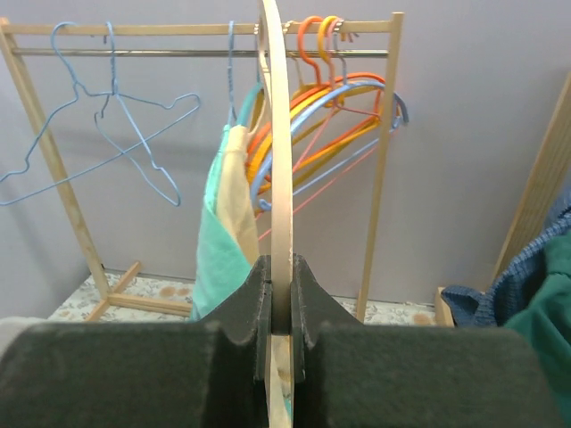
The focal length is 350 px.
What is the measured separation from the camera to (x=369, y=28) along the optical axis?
43.5 cm

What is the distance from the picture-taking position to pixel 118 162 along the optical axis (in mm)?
804

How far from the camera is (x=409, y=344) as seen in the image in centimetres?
3.3

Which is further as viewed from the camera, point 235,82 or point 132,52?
point 235,82

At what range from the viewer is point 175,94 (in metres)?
0.701

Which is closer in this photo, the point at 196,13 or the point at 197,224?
the point at 196,13

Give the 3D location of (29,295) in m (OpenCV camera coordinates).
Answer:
(-0.591, 0.179, 0.799)

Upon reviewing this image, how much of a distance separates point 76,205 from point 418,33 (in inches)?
28.11

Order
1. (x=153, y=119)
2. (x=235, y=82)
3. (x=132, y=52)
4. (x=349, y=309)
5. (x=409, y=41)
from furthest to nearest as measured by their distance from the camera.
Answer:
1. (x=349, y=309)
2. (x=153, y=119)
3. (x=235, y=82)
4. (x=409, y=41)
5. (x=132, y=52)

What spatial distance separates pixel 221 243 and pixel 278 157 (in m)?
0.239

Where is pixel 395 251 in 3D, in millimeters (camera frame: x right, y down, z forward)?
(246, 74, 786)

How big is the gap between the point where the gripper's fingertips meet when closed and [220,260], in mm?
202

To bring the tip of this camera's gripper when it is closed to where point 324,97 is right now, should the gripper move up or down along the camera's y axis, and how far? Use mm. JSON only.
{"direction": "up", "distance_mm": 172}

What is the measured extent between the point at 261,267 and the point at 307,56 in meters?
0.420

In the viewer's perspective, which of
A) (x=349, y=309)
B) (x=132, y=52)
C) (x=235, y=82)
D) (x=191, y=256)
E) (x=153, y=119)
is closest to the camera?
(x=132, y=52)

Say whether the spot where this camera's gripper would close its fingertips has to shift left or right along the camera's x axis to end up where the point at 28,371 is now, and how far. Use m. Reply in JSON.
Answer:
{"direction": "left", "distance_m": 0.022}

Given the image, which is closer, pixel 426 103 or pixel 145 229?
pixel 426 103

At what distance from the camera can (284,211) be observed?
11.1cm

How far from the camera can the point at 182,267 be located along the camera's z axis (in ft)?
3.039

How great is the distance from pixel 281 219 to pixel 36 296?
3.081ft

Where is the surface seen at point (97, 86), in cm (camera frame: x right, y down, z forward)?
(-38.9, -27.1, 71.7)

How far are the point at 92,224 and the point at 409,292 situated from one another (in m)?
0.820

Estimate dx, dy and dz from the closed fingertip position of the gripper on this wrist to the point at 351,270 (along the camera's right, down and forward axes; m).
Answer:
(0.156, 0.106, 0.683)

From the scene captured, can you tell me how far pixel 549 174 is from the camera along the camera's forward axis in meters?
0.591

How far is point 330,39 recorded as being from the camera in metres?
0.447

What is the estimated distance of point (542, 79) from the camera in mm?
572

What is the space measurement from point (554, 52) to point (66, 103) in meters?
0.907
